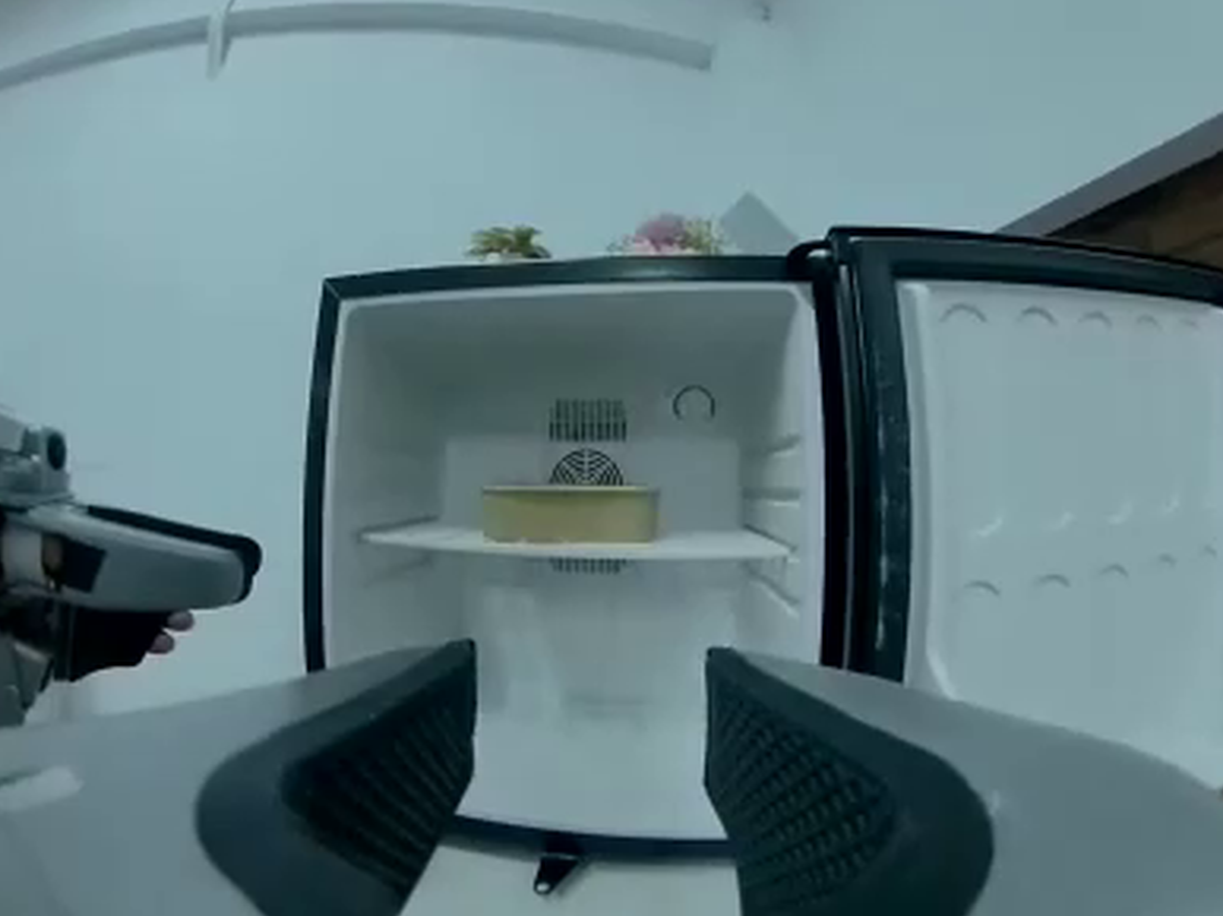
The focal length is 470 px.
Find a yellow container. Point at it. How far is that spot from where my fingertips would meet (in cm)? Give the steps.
Where the fingertips would meet: at (556, 641), depth ≈ 10.7 cm
Yellow container: at (510, 513), depth ≈ 39.2 cm
Ahead = object depth - fingertip depth = 39.2 - 10.7 = 28.5 cm
Right of the fingertips ≈ -5.6 cm
Down from the fingertips ≈ 2.7 cm
Distance = √(ahead² + right² + down²) = √(28.5² + (-5.6)² + 2.7²) = 29.2 cm
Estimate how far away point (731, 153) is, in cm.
96.8
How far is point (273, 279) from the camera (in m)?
0.787
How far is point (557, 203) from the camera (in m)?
0.904
